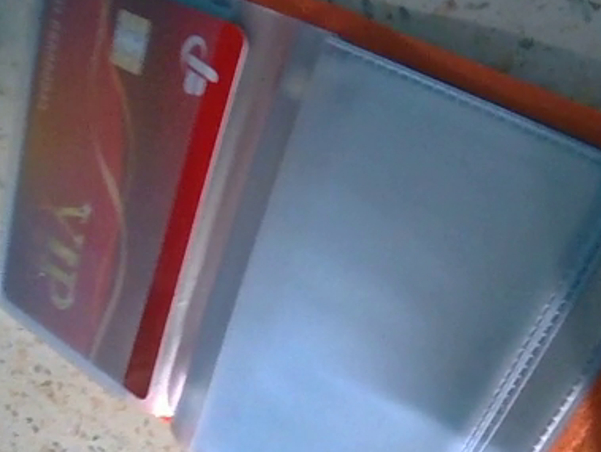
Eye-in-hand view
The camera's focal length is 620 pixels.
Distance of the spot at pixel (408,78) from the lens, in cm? roughly 10.1 centimeters
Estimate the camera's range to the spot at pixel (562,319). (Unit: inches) roughly 3.7 inches
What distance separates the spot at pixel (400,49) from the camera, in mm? roughly 110 millimeters
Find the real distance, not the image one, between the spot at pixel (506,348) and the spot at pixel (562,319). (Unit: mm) roughly 10 millimeters
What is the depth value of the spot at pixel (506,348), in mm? roughly 99 millimeters
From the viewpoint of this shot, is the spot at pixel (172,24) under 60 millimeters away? no
